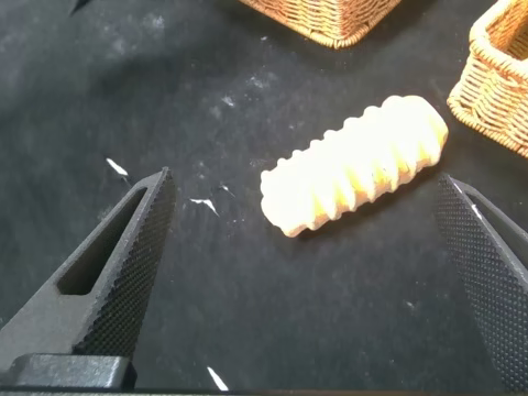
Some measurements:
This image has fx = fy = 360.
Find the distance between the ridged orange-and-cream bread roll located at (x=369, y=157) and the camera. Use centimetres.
24.9 cm
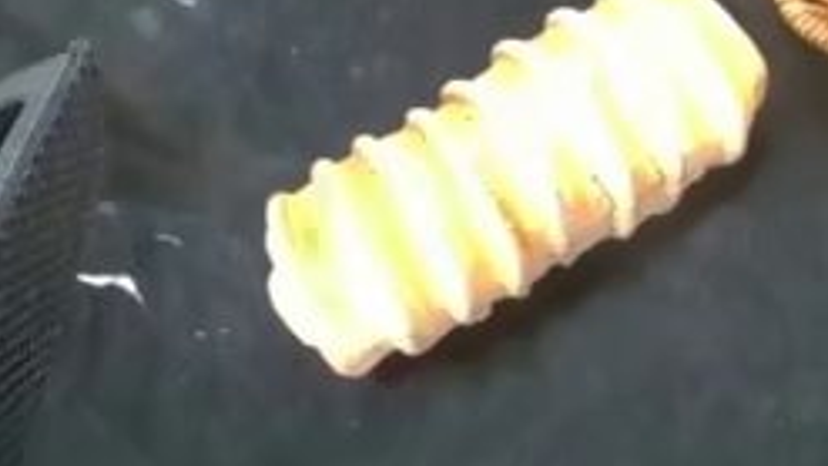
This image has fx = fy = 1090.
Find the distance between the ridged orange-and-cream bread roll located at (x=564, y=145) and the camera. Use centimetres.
28.5 cm
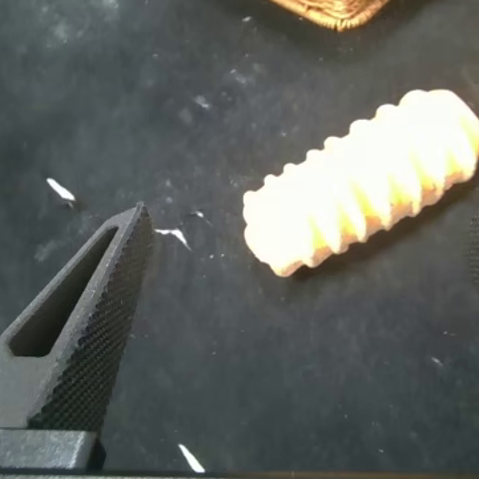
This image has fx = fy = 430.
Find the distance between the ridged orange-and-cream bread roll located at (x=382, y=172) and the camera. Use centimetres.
23.1 cm
